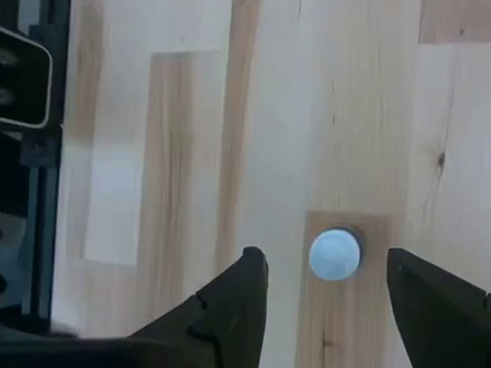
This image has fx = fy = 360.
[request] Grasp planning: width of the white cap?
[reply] 1.7 centimeters
